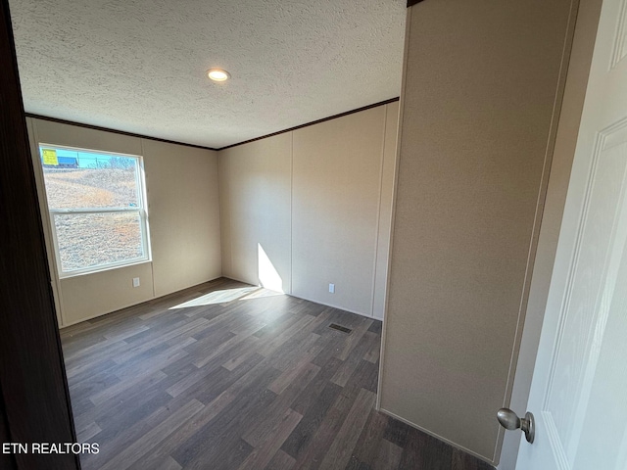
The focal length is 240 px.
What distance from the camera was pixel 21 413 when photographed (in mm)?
517

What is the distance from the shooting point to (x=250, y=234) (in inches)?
162

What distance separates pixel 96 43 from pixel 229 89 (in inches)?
34.1

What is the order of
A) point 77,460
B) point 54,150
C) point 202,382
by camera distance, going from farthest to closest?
1. point 54,150
2. point 202,382
3. point 77,460

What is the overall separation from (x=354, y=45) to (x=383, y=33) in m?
0.19

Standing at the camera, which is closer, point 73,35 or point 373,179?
point 73,35

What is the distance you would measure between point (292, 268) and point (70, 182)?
2.86m

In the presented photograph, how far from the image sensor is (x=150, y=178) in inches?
132

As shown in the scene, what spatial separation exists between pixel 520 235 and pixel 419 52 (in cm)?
109

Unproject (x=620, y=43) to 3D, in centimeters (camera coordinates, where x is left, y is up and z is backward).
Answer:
(-60, 38, -46)

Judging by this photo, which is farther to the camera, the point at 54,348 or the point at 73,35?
the point at 73,35

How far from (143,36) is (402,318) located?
2285 mm

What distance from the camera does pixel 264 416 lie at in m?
1.67

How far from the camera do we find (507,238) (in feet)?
3.90

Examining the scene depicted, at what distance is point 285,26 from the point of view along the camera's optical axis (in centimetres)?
137

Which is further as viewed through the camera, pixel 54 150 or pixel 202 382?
pixel 54 150

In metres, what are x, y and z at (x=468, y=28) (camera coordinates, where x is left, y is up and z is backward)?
(-0.76, 1.01, -1.16)

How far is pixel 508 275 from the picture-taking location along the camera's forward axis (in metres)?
1.21

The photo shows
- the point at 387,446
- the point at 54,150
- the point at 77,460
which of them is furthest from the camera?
the point at 54,150

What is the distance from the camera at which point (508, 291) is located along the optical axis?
1.21 metres

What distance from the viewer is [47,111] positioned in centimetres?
232

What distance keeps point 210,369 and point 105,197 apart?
2560mm

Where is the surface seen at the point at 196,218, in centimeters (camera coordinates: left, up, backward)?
(201, 28, -405)
